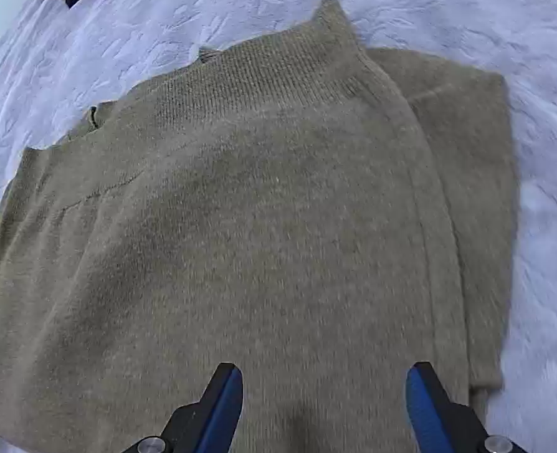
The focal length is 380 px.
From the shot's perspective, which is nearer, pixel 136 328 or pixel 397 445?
pixel 397 445

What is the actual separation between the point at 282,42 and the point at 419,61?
0.087m

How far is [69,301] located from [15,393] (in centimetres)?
11.3

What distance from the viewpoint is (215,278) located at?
192mm

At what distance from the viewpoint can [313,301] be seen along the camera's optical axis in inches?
6.48

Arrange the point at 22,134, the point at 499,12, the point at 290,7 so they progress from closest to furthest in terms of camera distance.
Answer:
1. the point at 499,12
2. the point at 290,7
3. the point at 22,134

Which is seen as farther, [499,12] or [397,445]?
[499,12]

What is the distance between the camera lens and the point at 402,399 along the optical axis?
0.435 ft

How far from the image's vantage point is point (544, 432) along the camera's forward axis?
0.108 meters

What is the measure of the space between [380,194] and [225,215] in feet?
0.266

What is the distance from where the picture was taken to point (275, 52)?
22.0 centimetres

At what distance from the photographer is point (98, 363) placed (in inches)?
8.31

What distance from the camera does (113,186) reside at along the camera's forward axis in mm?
258

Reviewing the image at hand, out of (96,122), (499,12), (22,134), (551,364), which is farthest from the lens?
(22,134)

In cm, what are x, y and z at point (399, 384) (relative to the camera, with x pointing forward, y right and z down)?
(13.5, 4.7, 6.1)

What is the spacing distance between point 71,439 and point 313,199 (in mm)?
223

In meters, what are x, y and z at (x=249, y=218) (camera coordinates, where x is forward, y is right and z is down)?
(0.194, -0.015, -0.004)

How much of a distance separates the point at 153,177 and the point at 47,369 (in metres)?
0.157

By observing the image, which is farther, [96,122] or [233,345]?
[96,122]

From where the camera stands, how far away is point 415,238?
15.3cm

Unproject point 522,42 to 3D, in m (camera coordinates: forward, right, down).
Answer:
(0.161, 0.126, -0.106)

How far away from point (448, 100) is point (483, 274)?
0.278 ft

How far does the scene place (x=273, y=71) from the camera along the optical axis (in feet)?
0.711
